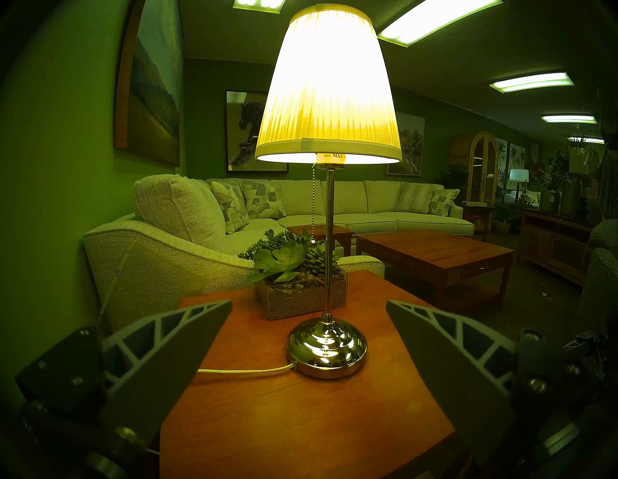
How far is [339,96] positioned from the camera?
25.7 cm

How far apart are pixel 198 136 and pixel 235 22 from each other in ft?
4.188

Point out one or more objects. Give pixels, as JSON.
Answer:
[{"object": "string", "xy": [313, 204]}]

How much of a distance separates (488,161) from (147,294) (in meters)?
5.686

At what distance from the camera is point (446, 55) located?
244.1cm

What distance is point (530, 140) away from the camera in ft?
16.726

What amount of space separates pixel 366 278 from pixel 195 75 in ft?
10.113

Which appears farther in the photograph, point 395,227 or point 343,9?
point 395,227

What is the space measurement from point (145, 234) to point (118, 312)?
24.6 centimetres

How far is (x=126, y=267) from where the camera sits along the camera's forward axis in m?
0.572

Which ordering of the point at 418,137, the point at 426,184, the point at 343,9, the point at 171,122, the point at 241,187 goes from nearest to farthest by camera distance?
the point at 343,9 < the point at 171,122 < the point at 241,187 < the point at 426,184 < the point at 418,137

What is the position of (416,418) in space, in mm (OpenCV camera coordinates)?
(149, 248, 283)

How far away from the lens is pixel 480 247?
1728 millimetres

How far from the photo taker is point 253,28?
6.680 feet

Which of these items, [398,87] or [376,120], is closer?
[376,120]

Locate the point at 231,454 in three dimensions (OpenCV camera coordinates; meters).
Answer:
(-0.091, 0.258, 0.235)

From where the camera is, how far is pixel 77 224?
1.697 ft

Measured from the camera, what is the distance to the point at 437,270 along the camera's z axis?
135.2cm
